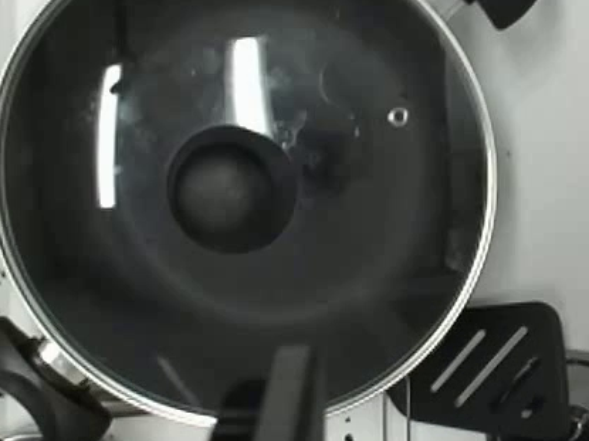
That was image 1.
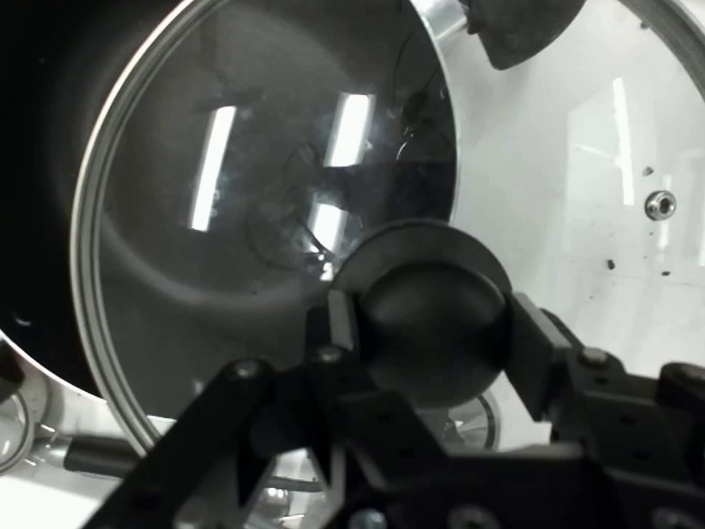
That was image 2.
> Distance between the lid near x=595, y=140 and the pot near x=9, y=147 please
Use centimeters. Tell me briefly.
33.7 cm
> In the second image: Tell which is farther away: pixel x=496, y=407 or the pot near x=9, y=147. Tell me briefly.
Pixel x=496, y=407.
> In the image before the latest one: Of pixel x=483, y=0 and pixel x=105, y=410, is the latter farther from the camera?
Yes.
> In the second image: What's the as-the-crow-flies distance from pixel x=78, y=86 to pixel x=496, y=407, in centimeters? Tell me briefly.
Roughly 33.1 cm.
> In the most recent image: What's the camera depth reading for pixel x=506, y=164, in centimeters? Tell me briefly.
It's 32.9 cm away.
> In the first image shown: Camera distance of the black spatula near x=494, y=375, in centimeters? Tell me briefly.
It's 55.8 cm away.
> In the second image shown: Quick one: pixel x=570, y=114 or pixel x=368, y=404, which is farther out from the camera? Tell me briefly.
Farther: pixel x=570, y=114
